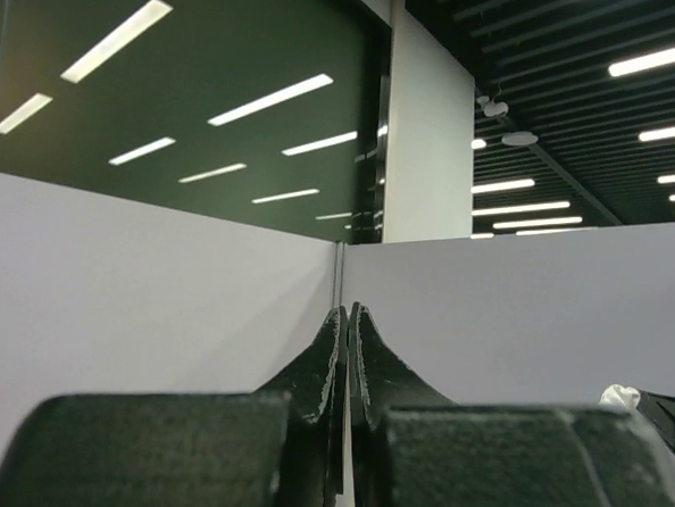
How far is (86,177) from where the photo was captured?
111.2cm

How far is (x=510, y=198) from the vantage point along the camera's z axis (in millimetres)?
3204

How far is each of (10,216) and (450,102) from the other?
1.83 m

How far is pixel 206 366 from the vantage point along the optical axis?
101.3cm

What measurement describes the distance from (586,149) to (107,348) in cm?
250.7

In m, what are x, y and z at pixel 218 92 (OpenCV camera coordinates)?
(-0.367, -0.497, 1.392)

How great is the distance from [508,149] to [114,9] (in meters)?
2.11

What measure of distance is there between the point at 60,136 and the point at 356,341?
1.21m

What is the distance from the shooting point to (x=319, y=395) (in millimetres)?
76

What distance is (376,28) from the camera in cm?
198.2

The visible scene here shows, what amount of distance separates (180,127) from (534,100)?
5.581ft

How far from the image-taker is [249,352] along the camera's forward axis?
3.625 feet

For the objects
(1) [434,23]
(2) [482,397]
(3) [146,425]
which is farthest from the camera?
(1) [434,23]

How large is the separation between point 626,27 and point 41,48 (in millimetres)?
1907

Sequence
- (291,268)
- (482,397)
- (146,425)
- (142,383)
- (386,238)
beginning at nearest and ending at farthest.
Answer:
(146,425), (142,383), (482,397), (291,268), (386,238)

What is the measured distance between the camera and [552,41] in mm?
1803

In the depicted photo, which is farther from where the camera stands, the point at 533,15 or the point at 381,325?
the point at 533,15

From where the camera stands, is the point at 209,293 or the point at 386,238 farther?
the point at 386,238

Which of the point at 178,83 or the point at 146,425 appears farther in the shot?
the point at 178,83

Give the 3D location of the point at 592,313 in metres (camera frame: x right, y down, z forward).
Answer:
(0.526, 0.123, 0.891)

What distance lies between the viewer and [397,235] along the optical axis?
173.2cm

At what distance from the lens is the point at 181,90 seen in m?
1.31

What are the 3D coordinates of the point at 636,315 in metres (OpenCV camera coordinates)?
(0.585, 0.121, 0.840)
